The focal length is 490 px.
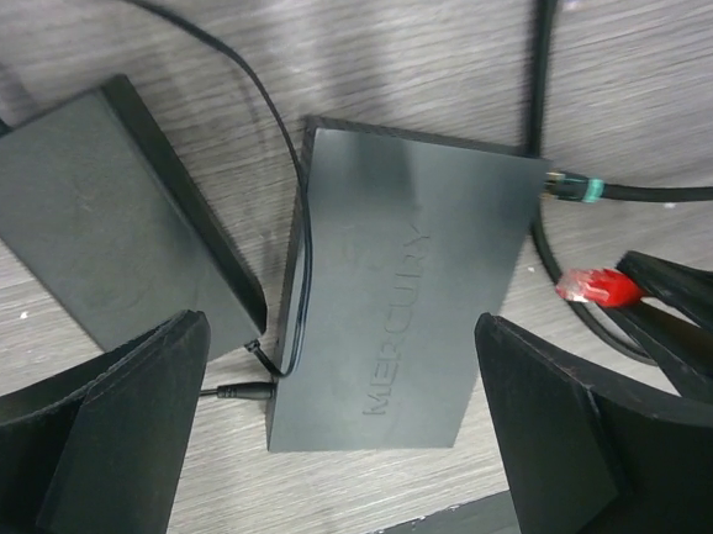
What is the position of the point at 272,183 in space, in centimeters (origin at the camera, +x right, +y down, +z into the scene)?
(-3.5, -3.5, 20.1)

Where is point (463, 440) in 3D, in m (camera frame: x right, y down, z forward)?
(0.066, 0.107, 0.299)

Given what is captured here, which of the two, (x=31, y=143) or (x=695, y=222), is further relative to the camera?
(x=695, y=222)

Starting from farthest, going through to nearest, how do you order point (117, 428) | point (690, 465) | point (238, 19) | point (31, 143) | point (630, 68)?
1. point (630, 68)
2. point (238, 19)
3. point (31, 143)
4. point (117, 428)
5. point (690, 465)

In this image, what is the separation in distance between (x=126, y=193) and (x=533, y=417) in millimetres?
136

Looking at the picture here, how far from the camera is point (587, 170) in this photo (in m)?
0.23

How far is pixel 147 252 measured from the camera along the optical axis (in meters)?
0.17

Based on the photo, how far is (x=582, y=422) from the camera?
8.2 centimetres

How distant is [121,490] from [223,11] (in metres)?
0.15

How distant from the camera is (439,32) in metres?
0.19

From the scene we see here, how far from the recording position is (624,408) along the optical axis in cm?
7.2

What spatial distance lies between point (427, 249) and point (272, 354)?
0.310 ft

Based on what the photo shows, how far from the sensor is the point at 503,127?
21.1 centimetres

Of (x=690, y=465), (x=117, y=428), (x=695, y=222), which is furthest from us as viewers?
(x=695, y=222)

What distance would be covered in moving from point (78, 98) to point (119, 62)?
3.5 centimetres

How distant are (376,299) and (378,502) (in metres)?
0.17

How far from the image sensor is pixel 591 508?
0.263ft

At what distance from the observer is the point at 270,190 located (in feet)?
0.66

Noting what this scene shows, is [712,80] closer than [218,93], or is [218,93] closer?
[218,93]

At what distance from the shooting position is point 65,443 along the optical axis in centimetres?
7.3

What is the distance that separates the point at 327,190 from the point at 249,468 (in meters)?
0.17

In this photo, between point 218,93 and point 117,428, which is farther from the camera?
point 218,93

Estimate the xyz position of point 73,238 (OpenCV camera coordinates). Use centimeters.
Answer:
(-9.4, -0.9, 15.9)
